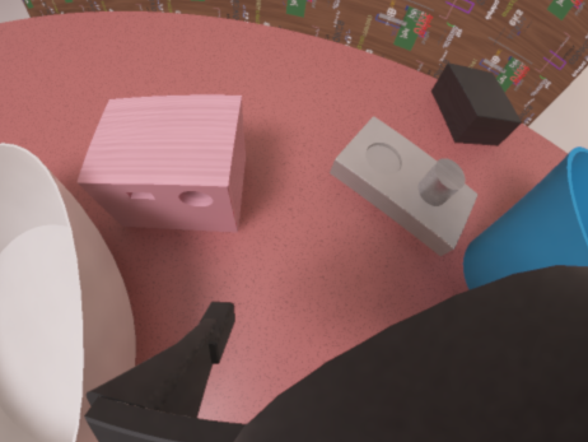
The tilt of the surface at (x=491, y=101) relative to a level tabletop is 0°.
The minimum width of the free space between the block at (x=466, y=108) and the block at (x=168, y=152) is 17.7 centimetres.
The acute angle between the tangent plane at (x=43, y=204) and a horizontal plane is 74°.
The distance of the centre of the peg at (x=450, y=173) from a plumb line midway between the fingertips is 11.1 centimetres.
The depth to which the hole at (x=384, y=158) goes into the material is 0.4 centimetres.
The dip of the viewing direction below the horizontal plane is 68°.
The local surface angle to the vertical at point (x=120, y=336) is 8°.
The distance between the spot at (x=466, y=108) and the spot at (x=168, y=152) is 22.3 centimetres.
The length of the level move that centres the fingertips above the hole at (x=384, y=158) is 11.4 centimetres.
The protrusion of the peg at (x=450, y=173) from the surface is 2.4 centimetres.
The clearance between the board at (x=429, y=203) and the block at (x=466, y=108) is 5.0 centimetres.
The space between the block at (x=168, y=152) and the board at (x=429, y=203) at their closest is 5.9 centimetres.
